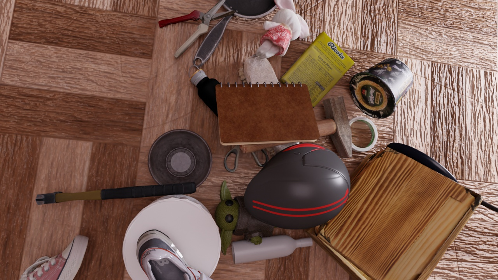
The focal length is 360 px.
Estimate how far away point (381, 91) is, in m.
0.88
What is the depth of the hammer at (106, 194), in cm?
76.2
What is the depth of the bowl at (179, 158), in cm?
84.6
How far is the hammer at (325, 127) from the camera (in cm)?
86.3
